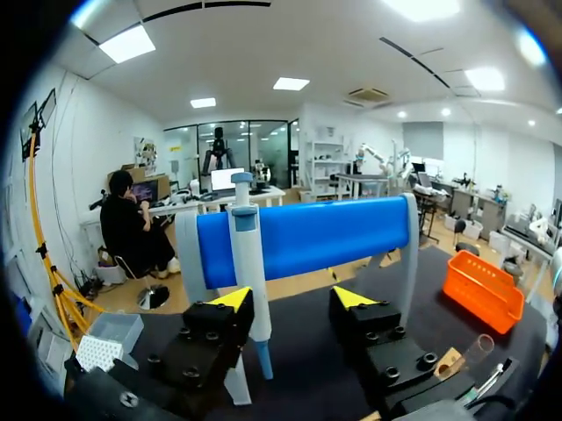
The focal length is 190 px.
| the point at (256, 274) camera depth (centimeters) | 14 |
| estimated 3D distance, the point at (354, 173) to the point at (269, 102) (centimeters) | 301 |
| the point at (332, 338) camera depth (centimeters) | 30 |
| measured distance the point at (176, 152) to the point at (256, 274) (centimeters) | 600 |
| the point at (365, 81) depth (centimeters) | 250 |
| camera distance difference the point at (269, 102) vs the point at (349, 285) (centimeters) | 374 |
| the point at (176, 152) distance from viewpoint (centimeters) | 463 |
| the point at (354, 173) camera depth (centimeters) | 481 |
